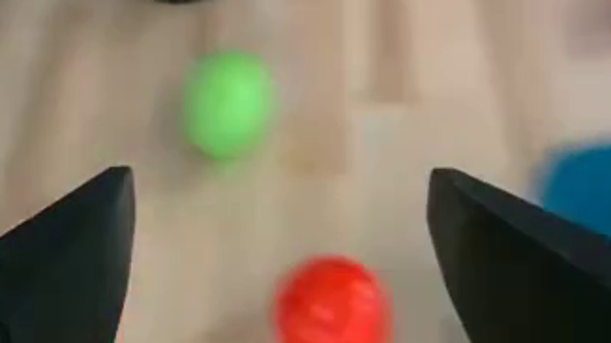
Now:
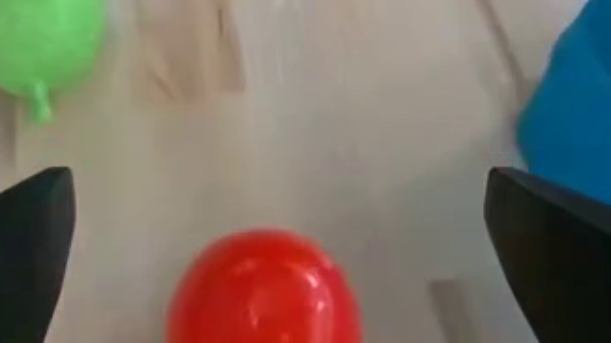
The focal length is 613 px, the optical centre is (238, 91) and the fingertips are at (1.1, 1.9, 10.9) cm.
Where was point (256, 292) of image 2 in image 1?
[327, 288]
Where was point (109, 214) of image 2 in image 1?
[249, 239]
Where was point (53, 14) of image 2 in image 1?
[238, 111]
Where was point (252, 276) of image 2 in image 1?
[326, 279]
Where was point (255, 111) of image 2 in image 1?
[353, 188]
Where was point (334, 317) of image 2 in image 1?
[374, 316]
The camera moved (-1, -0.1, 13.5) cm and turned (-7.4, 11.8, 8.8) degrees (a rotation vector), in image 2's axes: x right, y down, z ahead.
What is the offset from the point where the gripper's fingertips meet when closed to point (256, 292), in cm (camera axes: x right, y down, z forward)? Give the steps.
Same point in image 1: (327, 288)
Lens distortion: small
With the camera's turn undone = (327, 288) rotated by (7.4, -11.8, -8.8) degrees = (222, 196)
Disparity in y = 196 - 292 = -96 px
Pixels from centre = 196 - 91 = 105 px
Depth = (focal length × move down - pixels from centre × move ahead) / disparity = (613 × (-0.1) - 105 × 13.5) / (-96) = (-61.3 - 1417.5) / (-96) = -1478.8 / (-96) = 15.4 cm
Right of the camera = (x - centre x) × depth / focal length = (256 - 238) × 15.4 / 613 = 0.5 cm
Down from the camera = (y - centre y) × depth / focal length = (292 - 91) × 15.4 / 613 = 5.0 cm
From the fingertips = (right, down, depth) - fingertips = (0.5, 5.0, 15.4) - (1.1, 1.9, 10.9) = (-0.6, 3.1, 4.5) cm
If I closed now, would that point be between the fingertips? no
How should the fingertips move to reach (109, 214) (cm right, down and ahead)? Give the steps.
Same point in image 1: (249, 239)
Lens distortion: small
With the camera's turn undone = (249, 239) rotated by (7.4, -11.8, -8.8) degrees = (139, 165)
Disparity in y = 165 - 214 = -49 px
Pixels from centre = 165 - 91 = 74 px
Depth = (focal length × move down - pixels from centre × move ahead) / disparity = (613 × (-0.1) - 74 × 13.5) / (-49) = (-61.3 - 999) / (-49) = -1060.3 / (-49) = 21.6 cm
Right of the camera = (x - centre x) × depth / focal length = (109 - 238) × 21.6 / 613 = -4.5 cm
Down from the camera = (y - centre y) × depth / focal length = (214 - 91) × 21.6 / 613 = 4.3 cm
From the fingertips = (right, down, depth) - fingertips = (-4.5, 4.3, 21.6) - (1.1, 1.9, 10.9) = (-5.6, 2.4, 10.7) cm
If I closed now, would that point be between the fingertips? no
